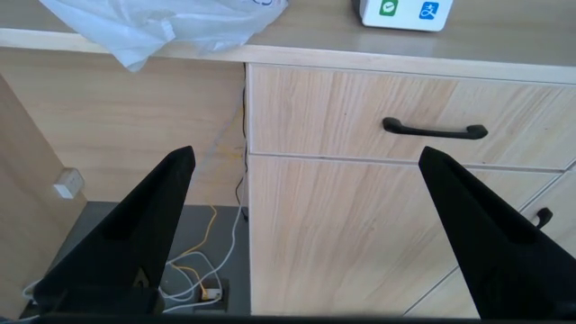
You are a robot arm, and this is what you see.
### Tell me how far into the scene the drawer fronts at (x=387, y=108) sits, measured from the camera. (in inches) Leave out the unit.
12.9

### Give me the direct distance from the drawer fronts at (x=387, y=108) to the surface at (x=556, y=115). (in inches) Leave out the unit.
7.5

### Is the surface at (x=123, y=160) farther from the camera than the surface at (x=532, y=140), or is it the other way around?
surface at (x=123, y=160)

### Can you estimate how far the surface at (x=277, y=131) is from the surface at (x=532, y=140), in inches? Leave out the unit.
12.1

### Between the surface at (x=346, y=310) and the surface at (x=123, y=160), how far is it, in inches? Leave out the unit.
35.4

